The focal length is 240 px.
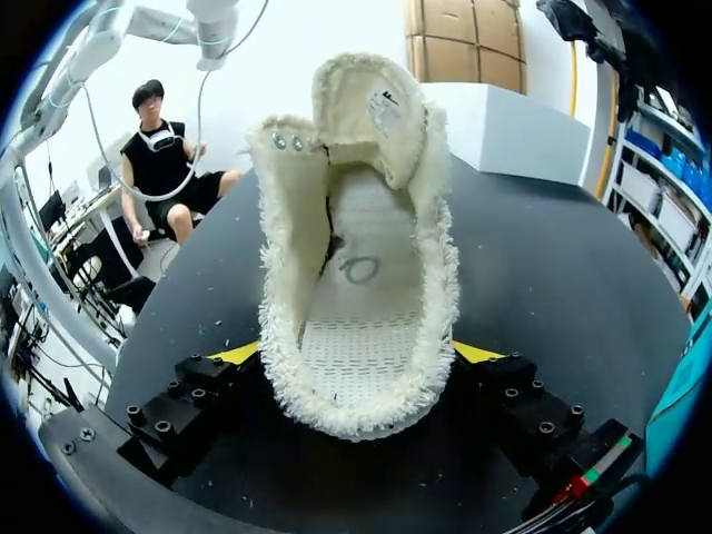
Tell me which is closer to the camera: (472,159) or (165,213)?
(472,159)

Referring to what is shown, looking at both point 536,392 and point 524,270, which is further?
point 524,270

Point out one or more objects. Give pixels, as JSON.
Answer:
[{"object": "shoe", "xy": [356, 223]}]

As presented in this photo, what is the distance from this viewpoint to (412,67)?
975mm

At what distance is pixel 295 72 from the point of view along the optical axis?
103.1cm

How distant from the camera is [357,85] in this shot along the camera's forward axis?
118 mm

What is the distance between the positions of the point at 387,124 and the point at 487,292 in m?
0.12

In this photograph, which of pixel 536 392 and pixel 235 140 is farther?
pixel 235 140

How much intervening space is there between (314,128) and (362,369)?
14.4 cm

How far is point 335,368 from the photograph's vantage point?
3.52 inches

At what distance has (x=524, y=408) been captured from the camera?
4.8 cm

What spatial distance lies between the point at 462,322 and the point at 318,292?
81 millimetres

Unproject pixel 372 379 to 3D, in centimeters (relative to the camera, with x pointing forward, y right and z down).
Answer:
(8.4, 0.5, 4.5)

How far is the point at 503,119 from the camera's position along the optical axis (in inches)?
9.73

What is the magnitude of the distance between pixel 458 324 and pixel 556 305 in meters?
0.08

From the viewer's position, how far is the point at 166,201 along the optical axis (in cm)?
90.8

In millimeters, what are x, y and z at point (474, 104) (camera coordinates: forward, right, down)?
(263, 176, -243)

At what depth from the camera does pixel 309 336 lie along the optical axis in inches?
4.09
